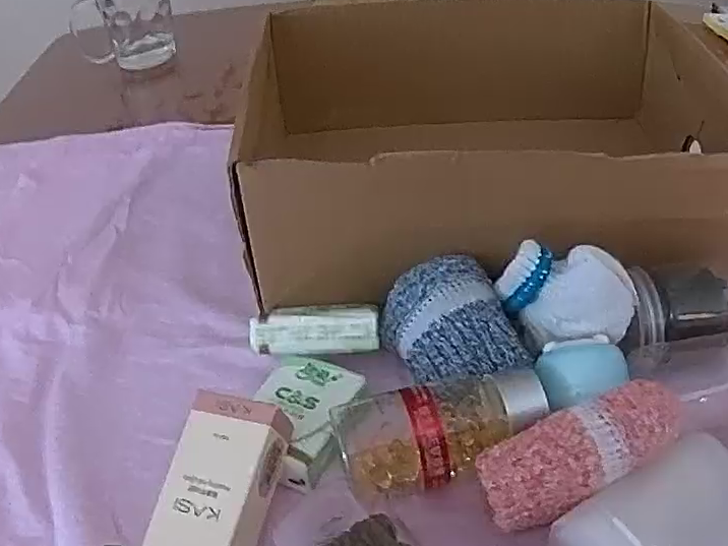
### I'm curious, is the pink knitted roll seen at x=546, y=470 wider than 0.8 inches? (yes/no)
Yes.

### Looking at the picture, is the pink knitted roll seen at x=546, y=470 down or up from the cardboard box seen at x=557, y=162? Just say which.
Down.

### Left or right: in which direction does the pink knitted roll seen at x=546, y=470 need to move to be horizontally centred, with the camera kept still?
Left.

